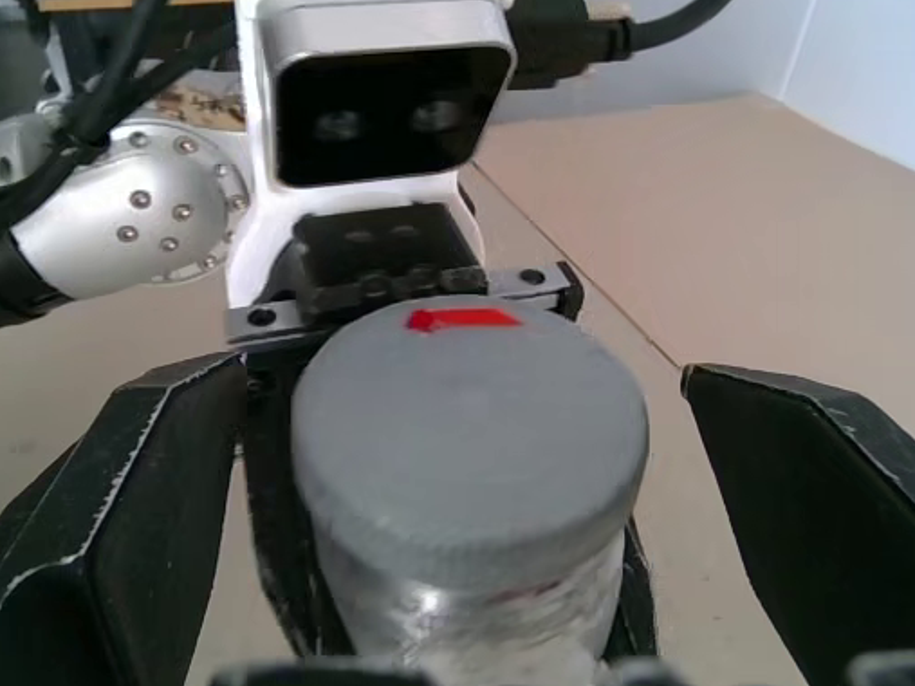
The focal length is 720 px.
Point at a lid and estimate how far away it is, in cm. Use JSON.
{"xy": [468, 417], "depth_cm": 8.7}
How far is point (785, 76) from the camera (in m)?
0.83
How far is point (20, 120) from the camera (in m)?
0.20
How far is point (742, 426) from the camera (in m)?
0.09
